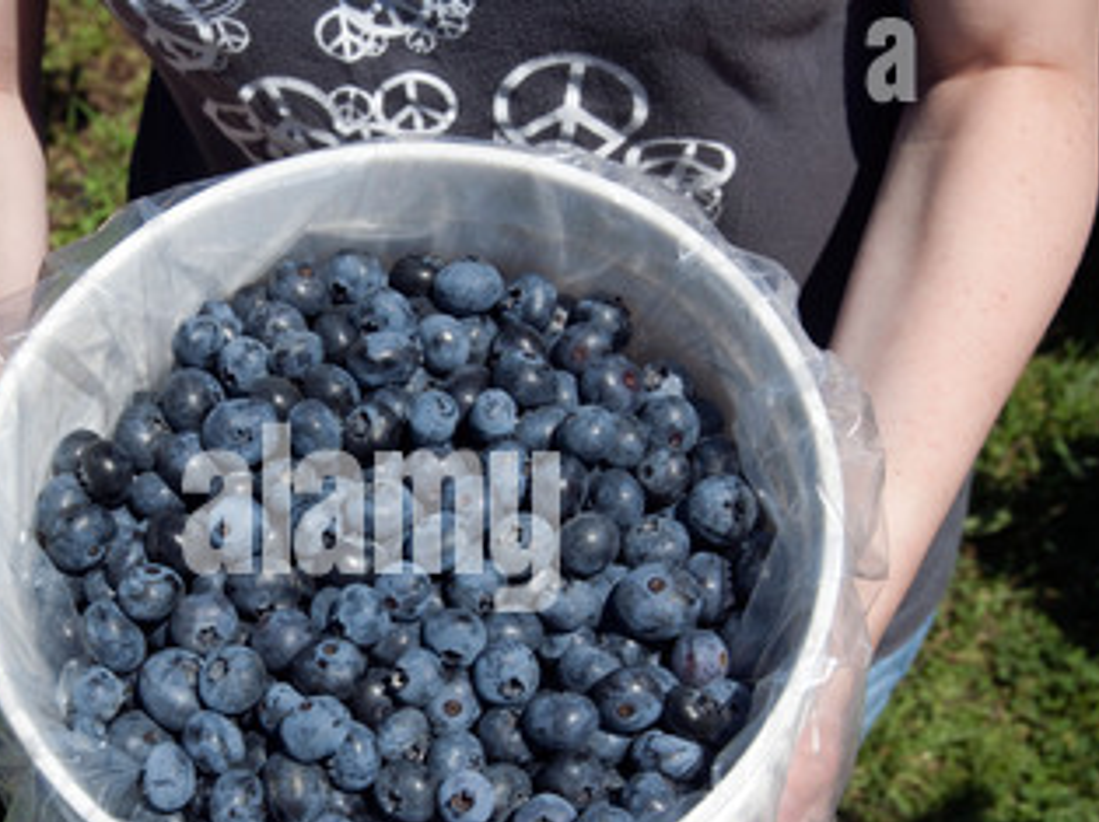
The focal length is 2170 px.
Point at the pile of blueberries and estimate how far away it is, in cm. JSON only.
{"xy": [407, 648], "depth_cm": 78.1}
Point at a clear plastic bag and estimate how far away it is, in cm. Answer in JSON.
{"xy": [505, 232], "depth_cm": 83.9}
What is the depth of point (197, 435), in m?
0.813
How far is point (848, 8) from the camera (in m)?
0.836
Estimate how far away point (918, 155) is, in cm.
85.0
